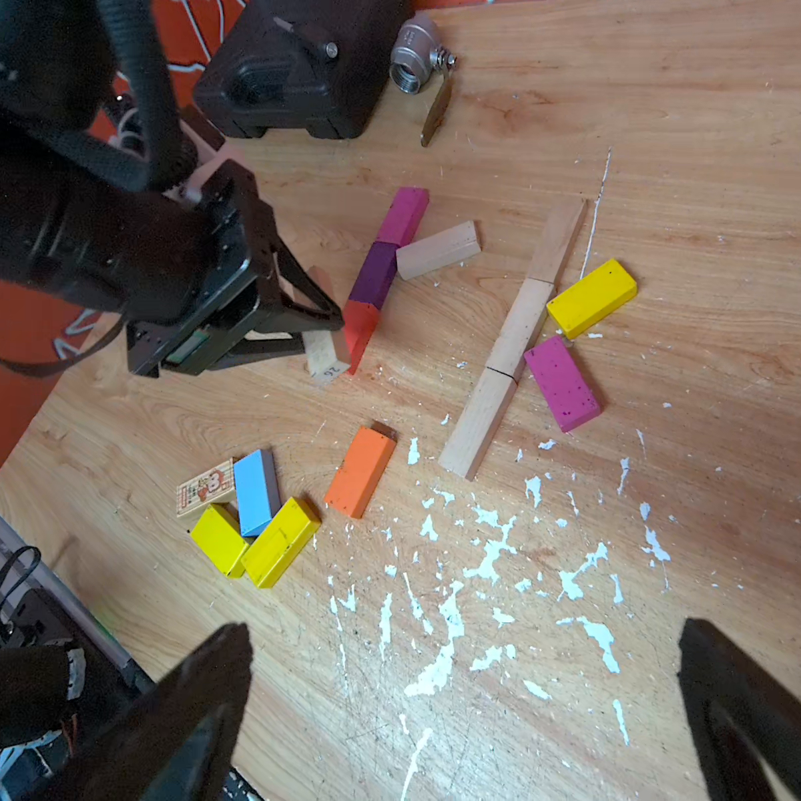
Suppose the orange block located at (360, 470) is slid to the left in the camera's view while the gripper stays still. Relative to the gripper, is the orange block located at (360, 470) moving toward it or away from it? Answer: away from it
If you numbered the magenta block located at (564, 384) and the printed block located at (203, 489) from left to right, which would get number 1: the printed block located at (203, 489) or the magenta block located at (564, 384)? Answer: the printed block
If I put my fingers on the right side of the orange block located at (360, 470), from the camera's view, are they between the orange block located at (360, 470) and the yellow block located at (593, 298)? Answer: yes
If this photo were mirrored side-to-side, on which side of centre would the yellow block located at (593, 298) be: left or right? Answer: left
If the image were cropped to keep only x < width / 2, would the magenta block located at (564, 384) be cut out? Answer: yes
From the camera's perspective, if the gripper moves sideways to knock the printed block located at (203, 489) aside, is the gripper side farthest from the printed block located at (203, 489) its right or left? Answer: right
